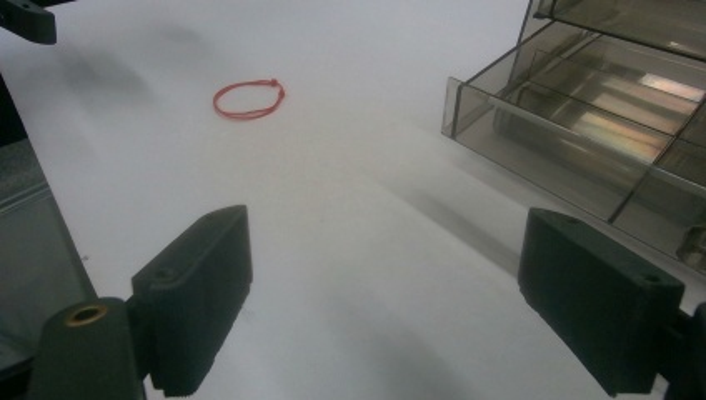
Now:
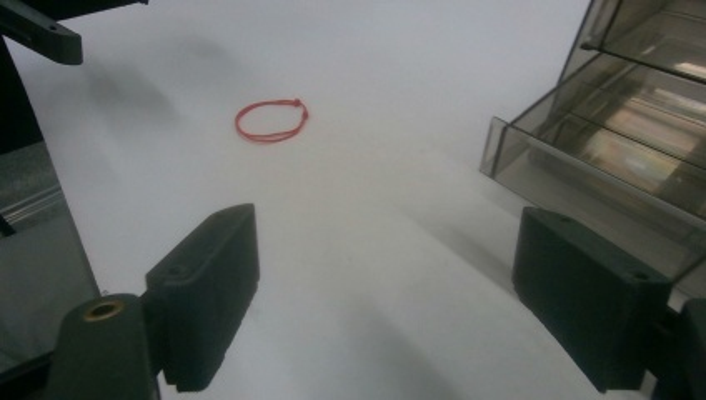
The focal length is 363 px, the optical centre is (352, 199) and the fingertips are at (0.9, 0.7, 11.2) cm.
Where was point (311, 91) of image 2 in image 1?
[287, 72]
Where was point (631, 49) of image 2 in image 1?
[584, 19]
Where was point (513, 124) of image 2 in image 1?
[470, 83]
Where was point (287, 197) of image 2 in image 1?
[265, 170]
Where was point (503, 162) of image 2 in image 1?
[463, 122]
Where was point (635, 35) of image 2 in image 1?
[586, 8]
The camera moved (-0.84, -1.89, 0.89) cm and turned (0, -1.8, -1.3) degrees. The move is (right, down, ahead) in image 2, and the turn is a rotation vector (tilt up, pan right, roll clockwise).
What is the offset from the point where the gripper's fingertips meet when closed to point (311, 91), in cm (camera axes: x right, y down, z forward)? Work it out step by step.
Match in image 1: (287, 72)
Lens distortion: small
Corrected for the turn = (287, 72) rotated by (0, 1.8, 1.3) degrees = (302, 71)
Parallax in y = 71 - 91 = -20 px
Pixels from centre = 71 - 199 = -128 px
Depth = (focal length * move down - pixels from centre * move ahead) / parallax = (363 * (-1.89) - (-128) * 0.89) / (-20) = (-686.07 - (-113.92)) / (-20) = -572.15 / (-20) = 28.6 cm
Right of the camera = (x - centre x) * depth / focal length = (311 - 352) * 28.6 / 363 = -3.2 cm
Down from the camera = (y - centre y) * depth / focal length = (91 - 199) * 28.6 / 363 = -8.5 cm
From the fingertips = (right, down, depth) - fingertips = (-3.2, -8.5, 28.6) - (0.9, 0.7, 11.2) = (-4.1, -9.2, 17.4) cm
Between the fingers? no
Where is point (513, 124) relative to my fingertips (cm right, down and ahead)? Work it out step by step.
Match in image 1: (470, 83)
Lens distortion: small
Corrected for the turn = (470, 83) rotated by (0, 1.8, 1.3) degrees = (485, 85)
Parallax in y = 85 - 124 = -39 px
Pixels from centre = 85 - 199 = -114 px
Depth = (focal length * move down - pixels from centre * move ahead) / parallax = (363 * (-1.89) - (-114) * 0.89) / (-39) = (-686.07 - (-101.46)) / (-39) = -584.61 / (-39) = 15.0 cm
Right of the camera = (x - centre x) * depth / focal length = (513 - 352) * 15.0 / 363 = 6.7 cm
Down from the camera = (y - centre y) * depth / focal length = (124 - 199) * 15.0 / 363 = -3.1 cm
From the fingertips = (right, down, depth) - fingertips = (6.7, -3.1, 15.0) - (0.9, 0.7, 11.2) = (5.8, -3.8, 3.8) cm
Between the fingers? no
